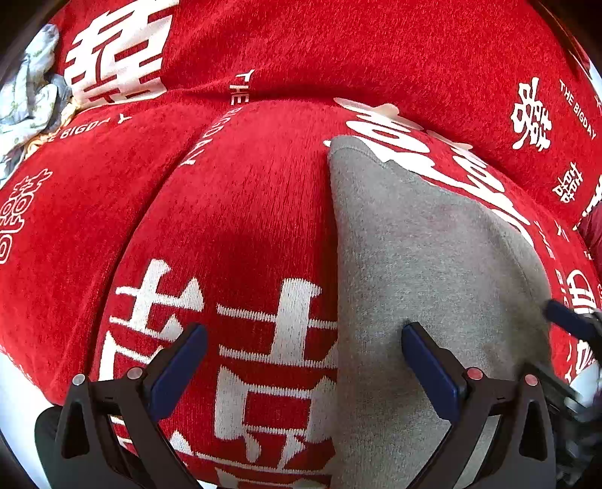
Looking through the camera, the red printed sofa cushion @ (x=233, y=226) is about 17.6 centimeters away.
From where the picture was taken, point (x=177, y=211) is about 18.5 centimeters away.
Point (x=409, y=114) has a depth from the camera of 32.9 centimeters.
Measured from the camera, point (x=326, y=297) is 15.4 centimeters away.
